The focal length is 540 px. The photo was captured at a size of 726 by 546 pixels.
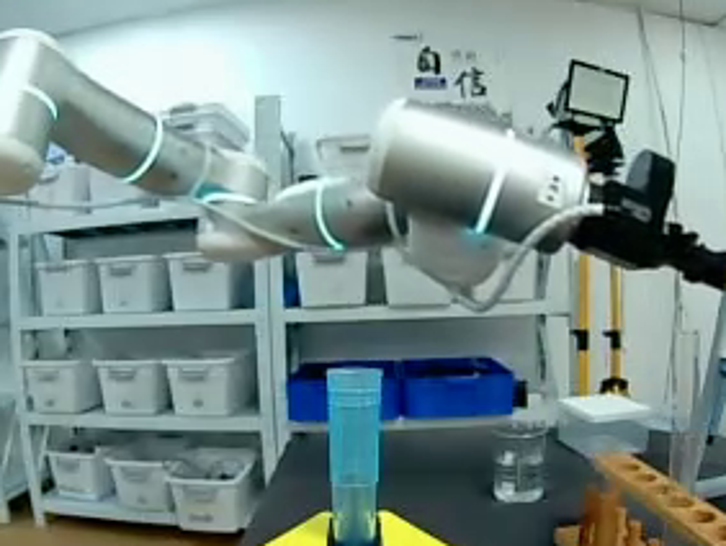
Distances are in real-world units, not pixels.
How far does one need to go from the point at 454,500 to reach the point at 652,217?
37.9cm

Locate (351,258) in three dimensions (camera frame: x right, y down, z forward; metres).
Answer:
(-0.042, -0.053, 1.987)

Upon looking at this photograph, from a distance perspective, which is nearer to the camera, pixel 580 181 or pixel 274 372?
pixel 580 181

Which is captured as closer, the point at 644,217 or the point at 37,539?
the point at 644,217

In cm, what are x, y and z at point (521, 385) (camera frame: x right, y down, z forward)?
(64.1, 44.4, 209.7)

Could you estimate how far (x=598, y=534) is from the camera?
37.0 cm

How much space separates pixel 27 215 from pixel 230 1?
1565 millimetres

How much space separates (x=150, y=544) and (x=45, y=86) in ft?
6.555

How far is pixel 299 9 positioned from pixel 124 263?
1.618 metres

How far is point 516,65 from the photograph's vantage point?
262.0 centimetres

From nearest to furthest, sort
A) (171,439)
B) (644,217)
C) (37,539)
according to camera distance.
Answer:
(644,217), (37,539), (171,439)

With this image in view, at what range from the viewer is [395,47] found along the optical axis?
2.635 metres

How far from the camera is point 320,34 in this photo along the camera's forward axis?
264.7 cm

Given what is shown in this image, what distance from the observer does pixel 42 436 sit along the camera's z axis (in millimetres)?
2209

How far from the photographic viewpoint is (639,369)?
2489 mm

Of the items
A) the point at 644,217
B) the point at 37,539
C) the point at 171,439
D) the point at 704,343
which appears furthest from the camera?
the point at 704,343

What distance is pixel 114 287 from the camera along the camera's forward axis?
2.107 meters

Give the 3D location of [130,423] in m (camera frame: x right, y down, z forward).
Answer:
(-0.948, 0.596, 2.001)

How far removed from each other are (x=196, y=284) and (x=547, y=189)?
72.30 inches

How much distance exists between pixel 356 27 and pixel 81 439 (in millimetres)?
2536

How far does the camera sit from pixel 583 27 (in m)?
2.635

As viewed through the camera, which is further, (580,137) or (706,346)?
(706,346)

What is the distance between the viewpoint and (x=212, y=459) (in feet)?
7.083
